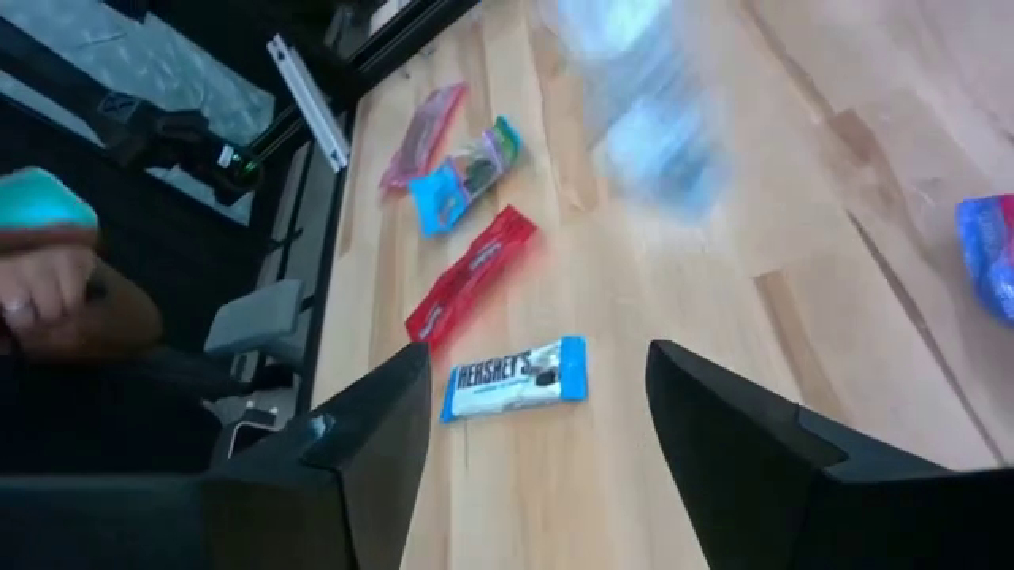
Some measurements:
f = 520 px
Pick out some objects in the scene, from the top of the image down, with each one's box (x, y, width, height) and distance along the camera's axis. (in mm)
- clear blue plastic bag: [540, 0, 182, 217]; 311 mm
- silver metal bar: [268, 35, 82, 138]; 540 mm
- red candy wrapper: [380, 82, 87, 114]; 451 mm
- blue snack packet: [409, 117, 112, 121]; 388 mm
- blue snack packet: [955, 195, 59, 131]; 176 mm
- red candy wrapper: [406, 206, 131, 144]; 332 mm
- blue snack packet: [440, 336, 148, 87]; 257 mm

